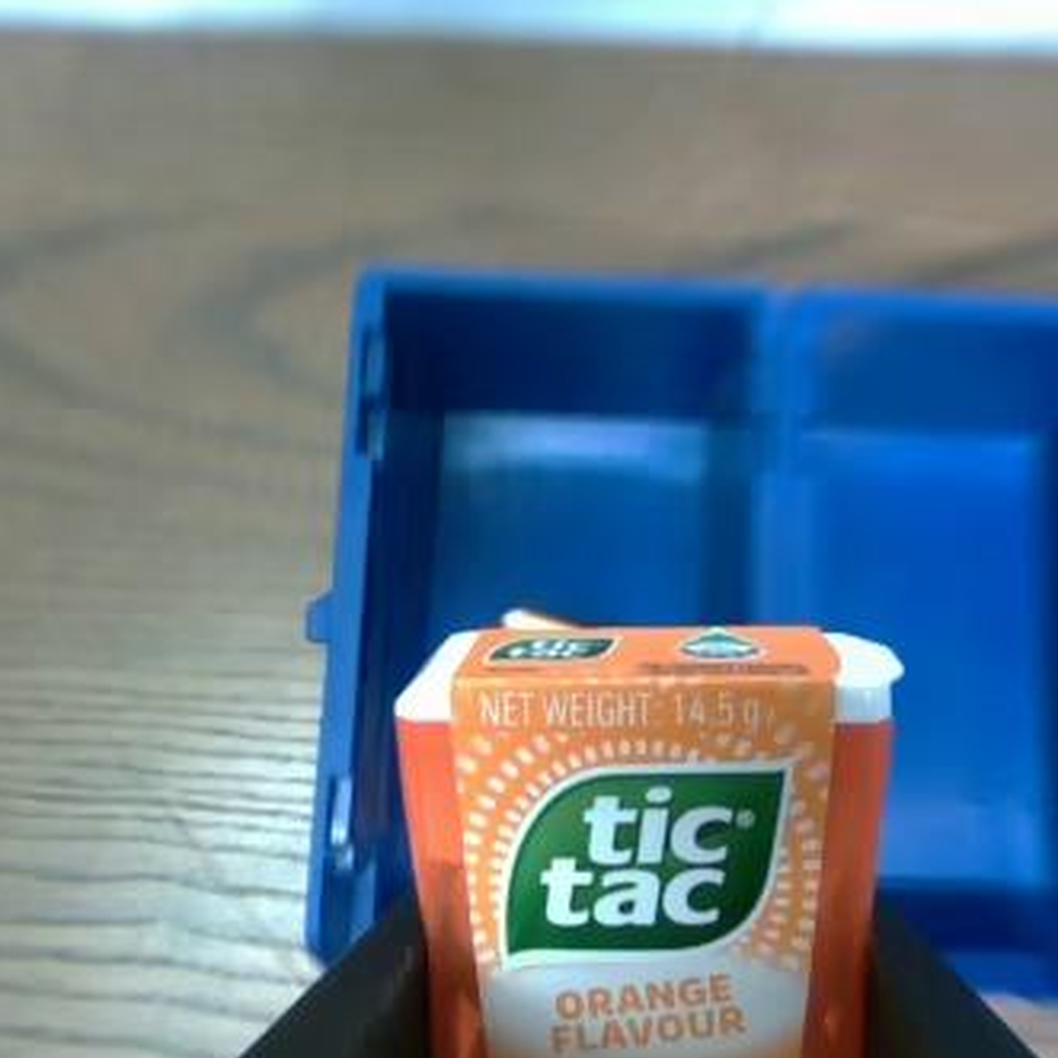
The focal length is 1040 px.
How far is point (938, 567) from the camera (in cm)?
30.9
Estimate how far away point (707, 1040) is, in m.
0.074
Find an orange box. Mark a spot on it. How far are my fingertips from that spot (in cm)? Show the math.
Where the fingertips would meet: pixel (629, 961), depth ≈ 9.6 cm
Orange box: pixel (644, 765), depth ≈ 6.9 cm
Forward = object depth - fingertip depth = 6.9 - 9.6 = -2.7 cm
Right of the fingertips ≈ 0.1 cm
Down from the fingertips ≈ -2.3 cm
Total distance = √(forward² + right² + down²) = √((-2.7)² + 0.1² + (-2.3)²) = 3.5 cm
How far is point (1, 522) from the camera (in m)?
0.308
